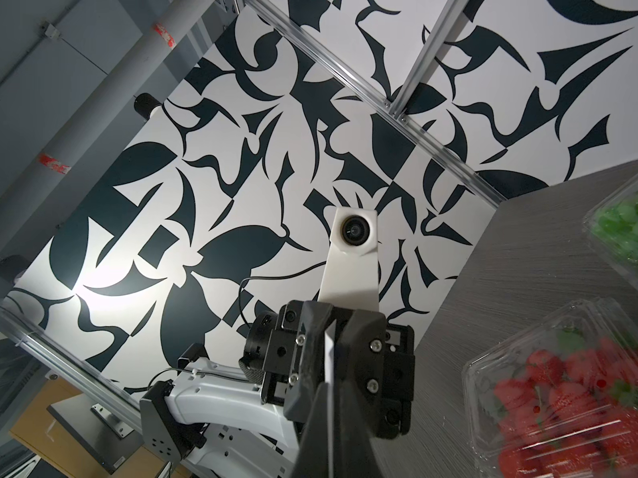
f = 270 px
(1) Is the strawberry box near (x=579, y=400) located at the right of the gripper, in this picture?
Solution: Yes
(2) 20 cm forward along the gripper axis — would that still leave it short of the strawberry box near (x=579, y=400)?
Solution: No
